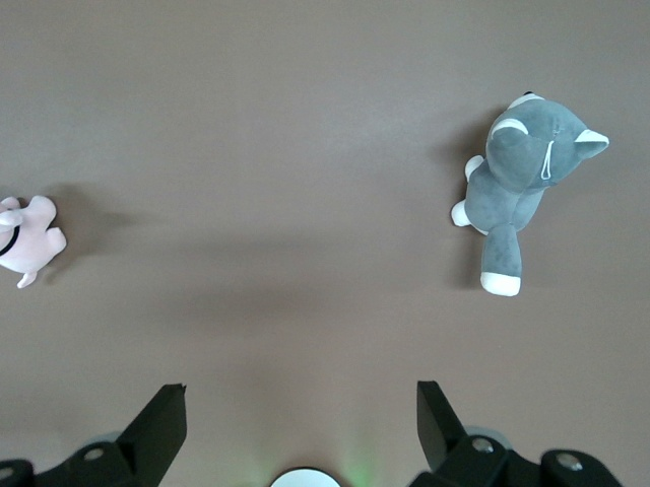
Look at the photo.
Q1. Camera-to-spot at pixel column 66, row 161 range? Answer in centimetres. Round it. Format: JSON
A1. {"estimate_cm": 63}

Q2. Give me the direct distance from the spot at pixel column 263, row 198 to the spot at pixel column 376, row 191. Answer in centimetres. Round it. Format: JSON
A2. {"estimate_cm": 18}

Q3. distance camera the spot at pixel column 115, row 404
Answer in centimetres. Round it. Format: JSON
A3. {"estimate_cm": 70}

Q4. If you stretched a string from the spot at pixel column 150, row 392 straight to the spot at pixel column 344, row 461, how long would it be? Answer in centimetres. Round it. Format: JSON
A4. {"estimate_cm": 37}

